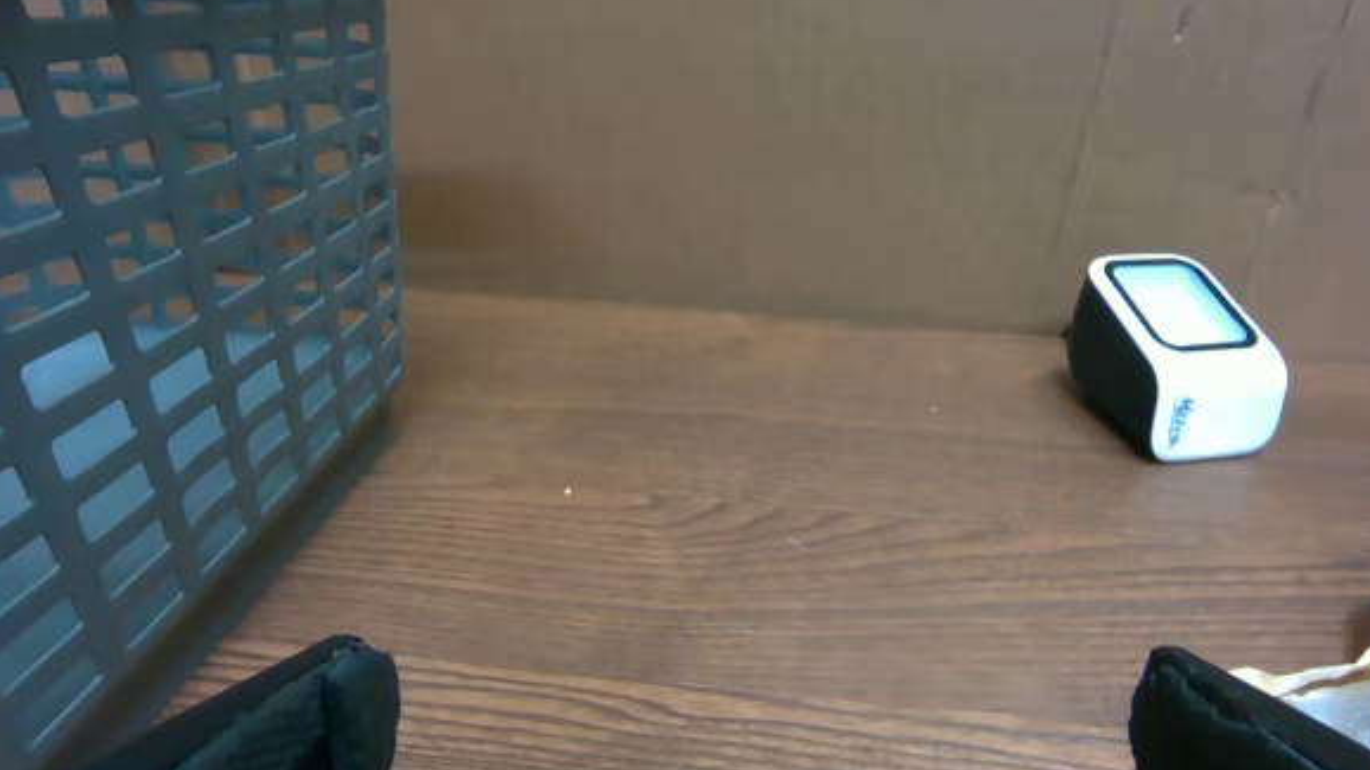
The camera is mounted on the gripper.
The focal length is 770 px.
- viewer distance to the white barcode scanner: 436 millimetres
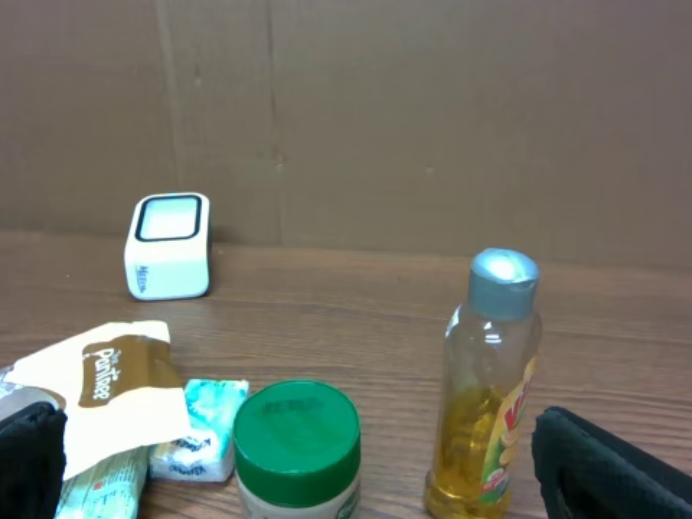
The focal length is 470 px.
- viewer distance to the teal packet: 318 millimetres
